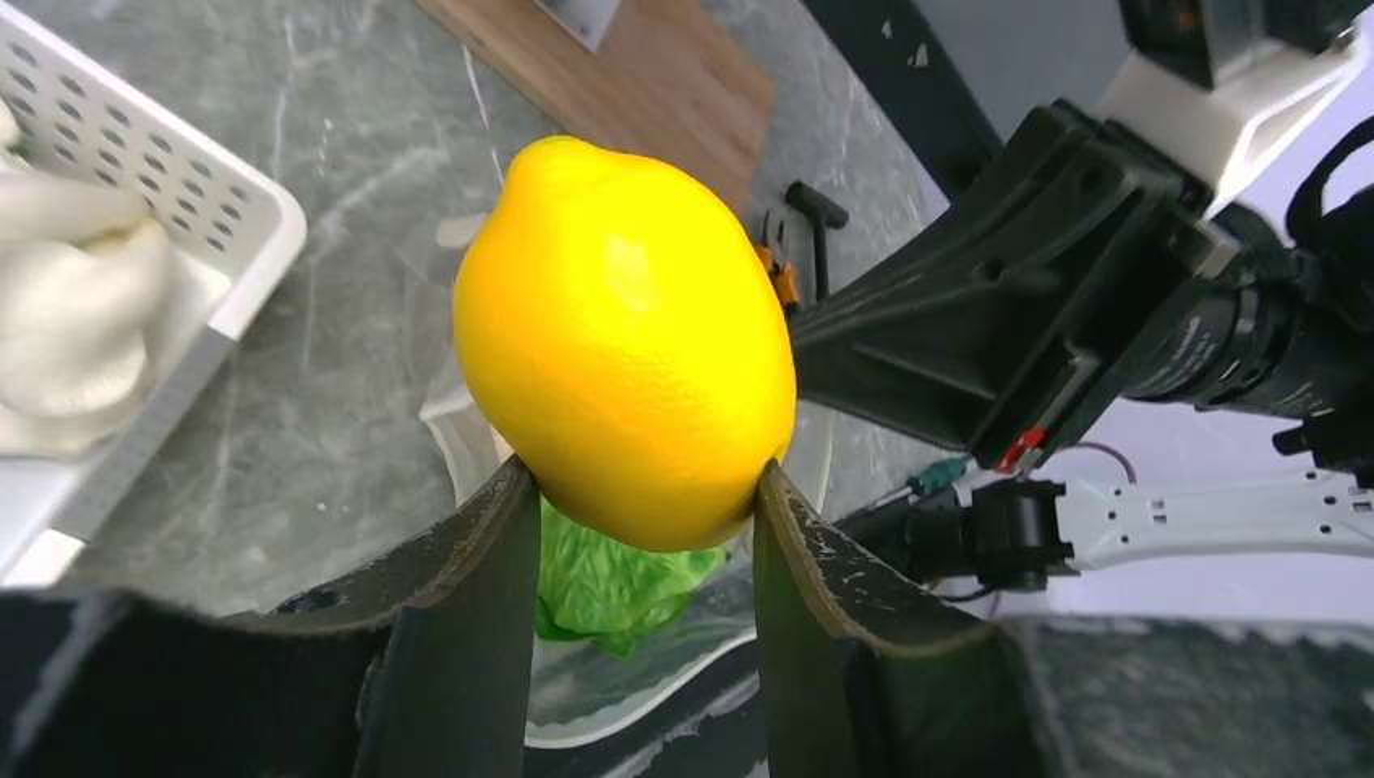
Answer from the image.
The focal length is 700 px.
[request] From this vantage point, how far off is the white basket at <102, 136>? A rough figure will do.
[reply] 11 inches.
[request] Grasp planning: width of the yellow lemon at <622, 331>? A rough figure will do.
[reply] 3 inches.
